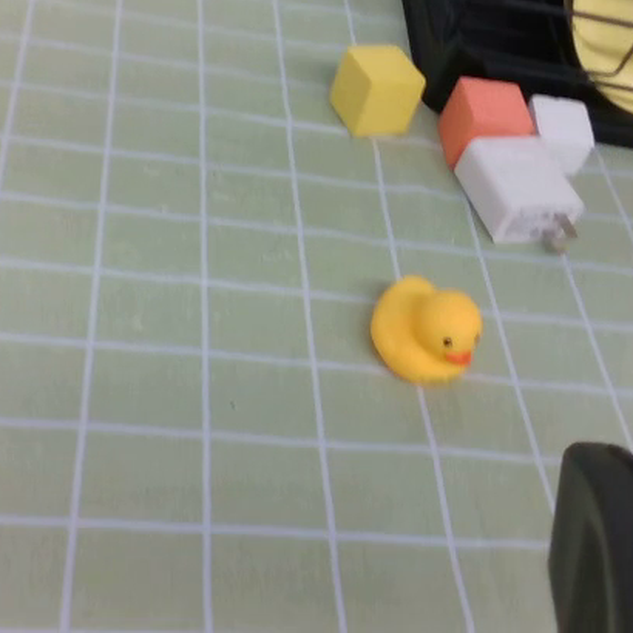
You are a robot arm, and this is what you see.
true width of the rubber duck located at (426, 332): 48 mm
the rubber duck located at (426, 332) camera distance: 387 mm
